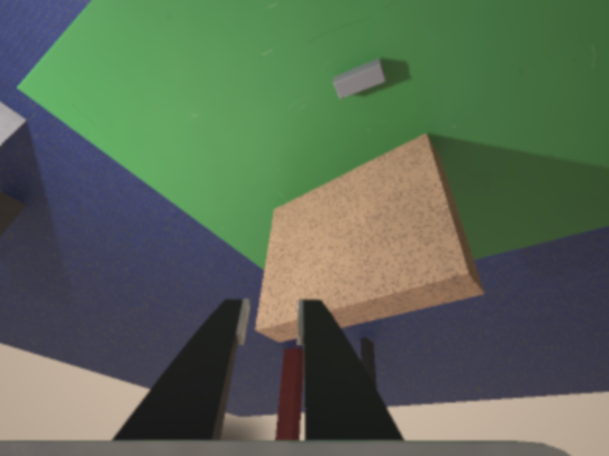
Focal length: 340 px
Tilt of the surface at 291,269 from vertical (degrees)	0
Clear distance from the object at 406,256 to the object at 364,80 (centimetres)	9.4
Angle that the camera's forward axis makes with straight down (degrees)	52
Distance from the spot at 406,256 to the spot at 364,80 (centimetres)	18.5
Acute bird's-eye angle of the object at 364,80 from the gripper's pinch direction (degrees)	26
